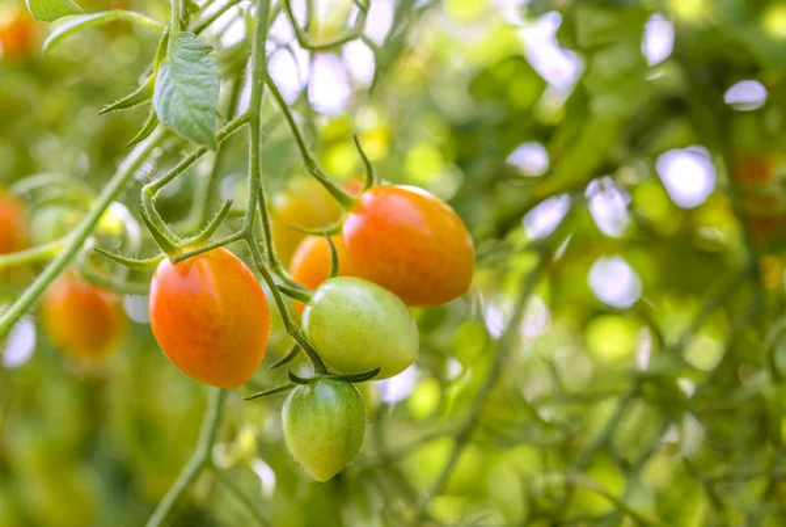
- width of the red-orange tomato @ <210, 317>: 3 cm
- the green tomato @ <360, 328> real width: 3 cm
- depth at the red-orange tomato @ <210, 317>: 41 cm
